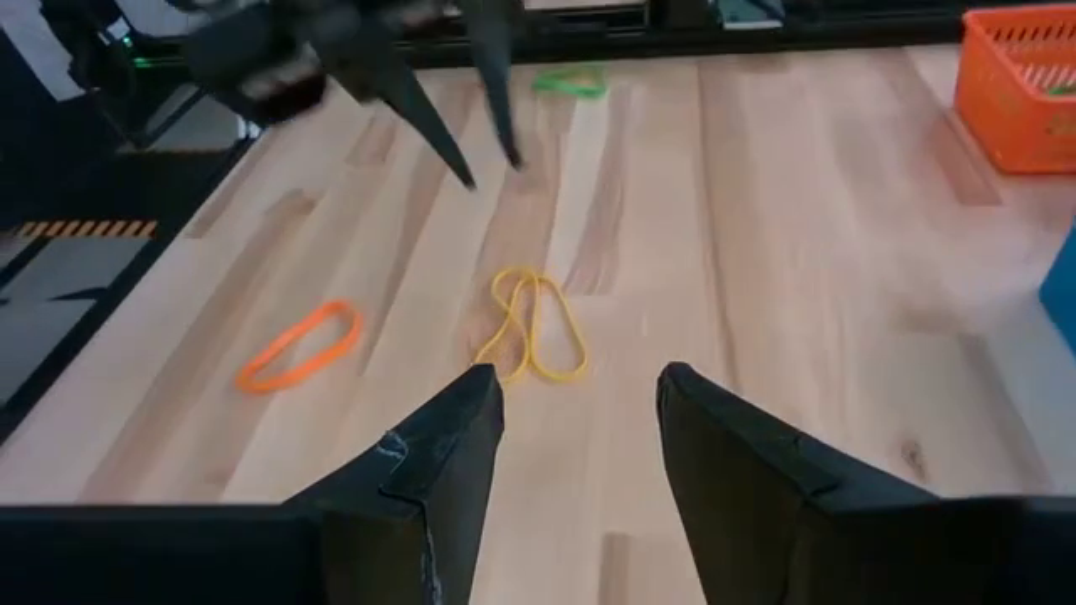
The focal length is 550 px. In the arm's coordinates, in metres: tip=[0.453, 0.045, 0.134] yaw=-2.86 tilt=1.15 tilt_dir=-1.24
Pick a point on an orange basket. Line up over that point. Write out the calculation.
Orange basket: pixel (1014, 78)
Where the gripper would land: (607, 600)
Error right in the picture ≈ 0.254 m
Error up in the picture ≈ 0.239 m
Picture right, in the arm's axes = (cos(yaw), sin(yaw)) = (cos(-2.86), sin(-2.86)) = (-0.961, -0.278)
Picture up, in the arm's axes = (-sin(yaw), cos(yaw)) = (0.278, -0.961)
Move = error right × picture right + error up × picture up = 0.254 × (-0.961, -0.278) + 0.239 × (0.278, -0.961) = (-0.178, -0.300) m
Goal = tip + move = (0.453, 0.045) + (-0.178, -0.300) = (0.275, -0.255) m
Distance to move = √((-0.178)² + (-0.300)²) = 0.349 m
Lined up before the move (within 0.02 m)? 0.349 ≥ 0.02, so no
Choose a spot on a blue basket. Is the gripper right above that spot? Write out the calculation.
Blue basket: pixel (1060, 286)
Where the gripper would land: (607, 600)
Error right in the picture ≈ 0.224 m
Error up in the picture ≈ 0.118 m
Picture right, in the arm's axes = (cos(yaw), sin(yaw)) = (cos(-2.86), sin(-2.86)) = (-0.961, -0.278)
Picture up, in the arm's axes = (-sin(yaw), cos(yaw)) = (0.278, -0.961)
Move = error right × picture right + error up × picture up = 0.224 × (-0.961, -0.278) + 0.118 × (0.278, -0.961) = (-0.182, -0.176) m
Goal = tip + move = (0.453, 0.045) + (-0.182, -0.176) = (0.271, -0.131) m
Distance to move = √((-0.182)² + (-0.176)²) = 0.253 m
Lined up (within 0.02 m)? 0.253 ≥ 0.02, so no
